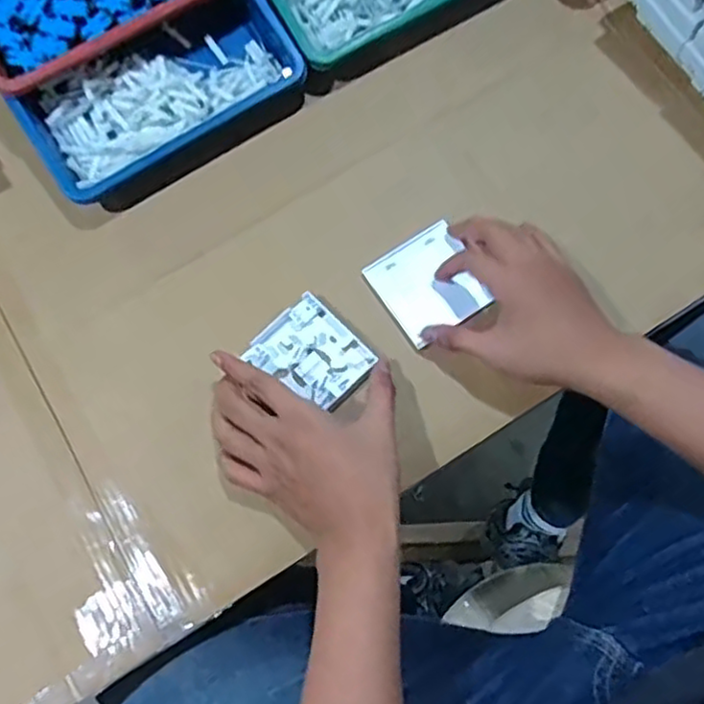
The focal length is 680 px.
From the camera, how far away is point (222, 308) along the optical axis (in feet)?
2.04

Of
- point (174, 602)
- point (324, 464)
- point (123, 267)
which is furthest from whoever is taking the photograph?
point (123, 267)

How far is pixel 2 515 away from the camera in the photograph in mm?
566

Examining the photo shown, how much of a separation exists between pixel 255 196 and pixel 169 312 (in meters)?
0.13

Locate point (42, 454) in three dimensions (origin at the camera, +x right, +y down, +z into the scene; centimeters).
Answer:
(-25.2, 8.4, 57.3)

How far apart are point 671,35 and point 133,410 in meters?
0.57

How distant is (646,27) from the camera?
60.3 cm

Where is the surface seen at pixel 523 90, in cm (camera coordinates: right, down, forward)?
(16.2, -24.6, 62.9)

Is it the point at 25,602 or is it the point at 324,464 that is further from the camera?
the point at 25,602

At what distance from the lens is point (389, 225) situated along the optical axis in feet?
2.06

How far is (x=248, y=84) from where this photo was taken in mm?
605

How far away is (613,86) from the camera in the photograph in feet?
1.98

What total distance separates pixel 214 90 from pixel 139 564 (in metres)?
0.41

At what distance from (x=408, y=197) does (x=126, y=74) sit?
0.27m

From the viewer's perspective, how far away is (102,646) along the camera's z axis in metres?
0.53

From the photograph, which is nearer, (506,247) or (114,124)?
(506,247)

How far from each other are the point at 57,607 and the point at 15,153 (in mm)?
395

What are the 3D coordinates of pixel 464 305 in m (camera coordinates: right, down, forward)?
(0.095, -0.039, 0.561)

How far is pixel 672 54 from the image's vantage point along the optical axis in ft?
1.95

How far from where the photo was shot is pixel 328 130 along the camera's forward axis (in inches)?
24.60

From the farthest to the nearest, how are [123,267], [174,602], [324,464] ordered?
[123,267], [174,602], [324,464]

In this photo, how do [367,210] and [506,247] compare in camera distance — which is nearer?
[506,247]

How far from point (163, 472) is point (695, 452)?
414 millimetres
